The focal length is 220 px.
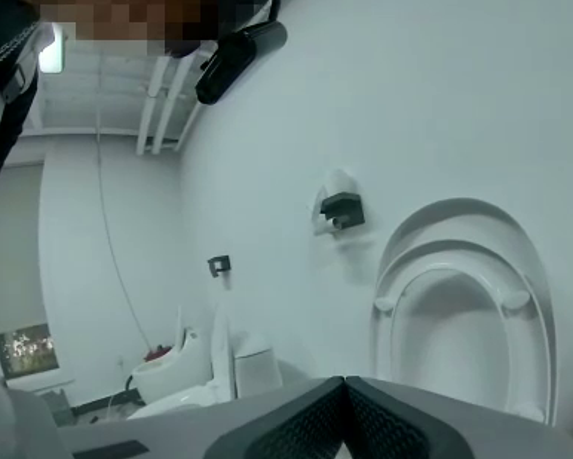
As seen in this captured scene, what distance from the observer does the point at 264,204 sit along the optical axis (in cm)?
117.9

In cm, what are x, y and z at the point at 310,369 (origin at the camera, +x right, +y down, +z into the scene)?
(8.8, 65.9, 94.7)

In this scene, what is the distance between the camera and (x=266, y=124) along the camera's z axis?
46.57 inches

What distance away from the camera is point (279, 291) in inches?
43.33

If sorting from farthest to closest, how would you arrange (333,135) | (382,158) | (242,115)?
(242,115)
(333,135)
(382,158)

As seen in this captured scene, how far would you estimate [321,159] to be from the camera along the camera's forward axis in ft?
2.822

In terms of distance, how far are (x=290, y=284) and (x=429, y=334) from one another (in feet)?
2.415

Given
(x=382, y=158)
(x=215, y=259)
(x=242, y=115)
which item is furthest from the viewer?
(x=215, y=259)

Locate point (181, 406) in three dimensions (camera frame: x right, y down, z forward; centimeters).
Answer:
(-49.9, 72.1, 79.8)

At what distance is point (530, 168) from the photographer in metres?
0.314

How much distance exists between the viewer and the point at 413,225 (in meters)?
0.422

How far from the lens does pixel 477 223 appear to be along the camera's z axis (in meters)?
0.315

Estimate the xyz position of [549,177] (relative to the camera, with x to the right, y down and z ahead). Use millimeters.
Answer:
(551, -146, 278)

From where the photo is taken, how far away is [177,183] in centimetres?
262.9

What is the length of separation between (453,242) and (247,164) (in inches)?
47.98

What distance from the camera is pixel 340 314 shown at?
2.599ft

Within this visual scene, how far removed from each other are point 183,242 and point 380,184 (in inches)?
90.76

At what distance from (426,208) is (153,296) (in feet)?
8.081

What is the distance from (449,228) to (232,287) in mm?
1428

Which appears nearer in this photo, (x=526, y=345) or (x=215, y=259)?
(x=526, y=345)

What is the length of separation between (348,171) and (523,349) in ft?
2.306

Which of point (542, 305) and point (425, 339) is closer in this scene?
point (542, 305)

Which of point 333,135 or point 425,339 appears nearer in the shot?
point 425,339
